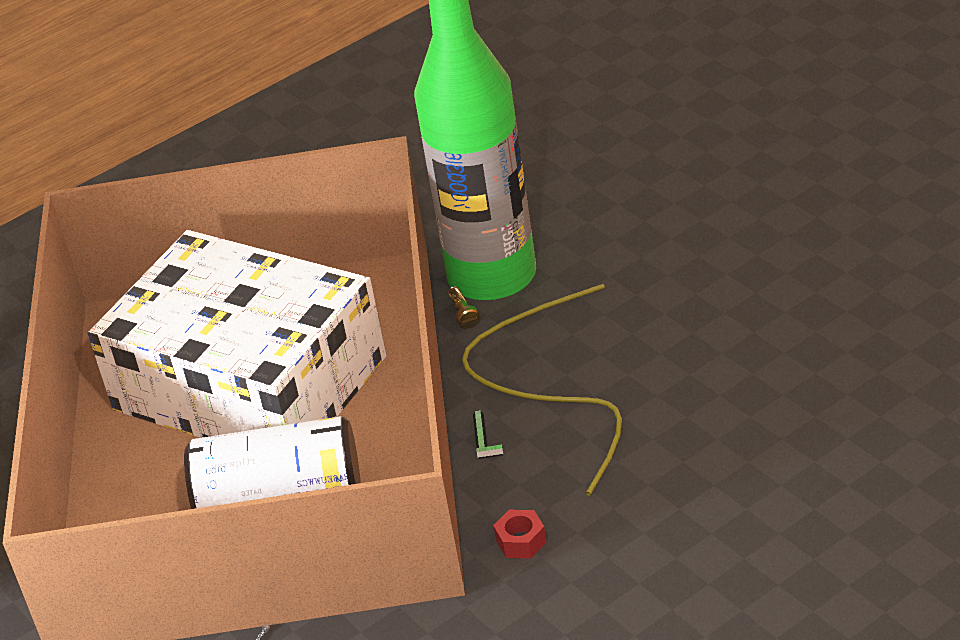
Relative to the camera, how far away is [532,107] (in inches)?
76.13

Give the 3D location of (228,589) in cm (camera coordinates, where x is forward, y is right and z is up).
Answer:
(146.2, -17.5, -18.8)

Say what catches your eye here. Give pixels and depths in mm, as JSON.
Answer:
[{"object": "bolt", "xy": [464, 311], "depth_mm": 1695}, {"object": "nut", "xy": [517, 525], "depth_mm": 1522}]

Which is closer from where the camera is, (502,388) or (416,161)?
(502,388)

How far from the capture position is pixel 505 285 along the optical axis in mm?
1724

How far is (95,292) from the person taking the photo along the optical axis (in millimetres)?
1785

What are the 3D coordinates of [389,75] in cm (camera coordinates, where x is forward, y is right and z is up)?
(200.4, -8.7, 23.4)

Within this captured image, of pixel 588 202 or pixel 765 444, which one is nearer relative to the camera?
pixel 765 444

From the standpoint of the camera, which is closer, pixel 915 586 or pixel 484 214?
pixel 915 586

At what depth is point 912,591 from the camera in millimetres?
1438

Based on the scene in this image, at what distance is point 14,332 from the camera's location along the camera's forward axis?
1778mm

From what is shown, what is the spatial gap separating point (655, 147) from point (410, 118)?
238mm

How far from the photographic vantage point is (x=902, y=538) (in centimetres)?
147.5

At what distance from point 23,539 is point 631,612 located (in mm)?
419

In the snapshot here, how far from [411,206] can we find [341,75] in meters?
0.408

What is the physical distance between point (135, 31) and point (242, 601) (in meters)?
2.279

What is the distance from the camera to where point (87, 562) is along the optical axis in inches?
56.41

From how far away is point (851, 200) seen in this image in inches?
69.71
